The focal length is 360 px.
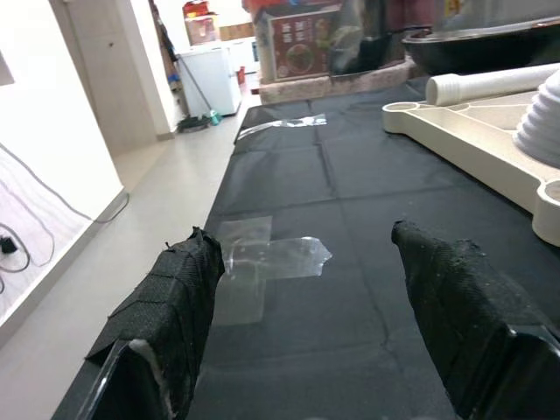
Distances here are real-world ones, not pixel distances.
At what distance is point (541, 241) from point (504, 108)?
0.989 feet

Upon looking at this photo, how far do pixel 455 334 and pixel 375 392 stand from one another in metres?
0.145

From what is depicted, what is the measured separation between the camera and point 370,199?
396 mm

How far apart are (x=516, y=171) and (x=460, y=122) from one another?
0.192 meters

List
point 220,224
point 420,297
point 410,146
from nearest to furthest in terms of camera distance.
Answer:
1. point 420,297
2. point 220,224
3. point 410,146

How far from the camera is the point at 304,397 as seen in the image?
0.200 m

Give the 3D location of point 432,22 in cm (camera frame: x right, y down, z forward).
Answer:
(43.1, -54.9, 102.3)

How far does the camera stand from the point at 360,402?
0.192 m

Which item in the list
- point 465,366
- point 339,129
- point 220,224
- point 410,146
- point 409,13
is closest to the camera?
point 465,366

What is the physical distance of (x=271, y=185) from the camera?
1.511 feet

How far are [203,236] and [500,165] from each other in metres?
0.361

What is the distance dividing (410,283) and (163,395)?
0.067m

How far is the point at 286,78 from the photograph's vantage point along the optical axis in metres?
1.241

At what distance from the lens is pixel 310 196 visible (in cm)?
42.0

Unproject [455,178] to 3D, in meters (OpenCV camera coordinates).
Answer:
(0.199, -0.038, 0.412)

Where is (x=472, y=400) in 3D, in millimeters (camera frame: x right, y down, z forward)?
(36, 37, 69)

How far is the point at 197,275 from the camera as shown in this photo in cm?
8.5

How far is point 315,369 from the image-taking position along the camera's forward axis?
0.214 meters

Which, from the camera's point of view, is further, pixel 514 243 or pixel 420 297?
pixel 514 243

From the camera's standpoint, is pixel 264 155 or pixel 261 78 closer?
pixel 264 155

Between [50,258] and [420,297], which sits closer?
[420,297]

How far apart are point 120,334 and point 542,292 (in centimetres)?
27.5

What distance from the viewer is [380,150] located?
1.702 ft
